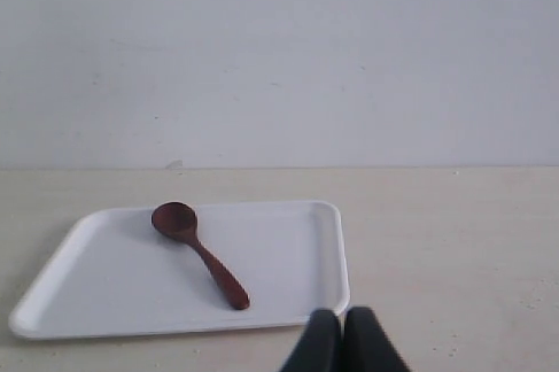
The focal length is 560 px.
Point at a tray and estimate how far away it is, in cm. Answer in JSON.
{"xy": [116, 279], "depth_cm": 49.3}
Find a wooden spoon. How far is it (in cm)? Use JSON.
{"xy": [172, 218], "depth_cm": 56.7}
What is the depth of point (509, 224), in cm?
57.0
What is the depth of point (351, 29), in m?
0.619
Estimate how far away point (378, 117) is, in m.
0.668
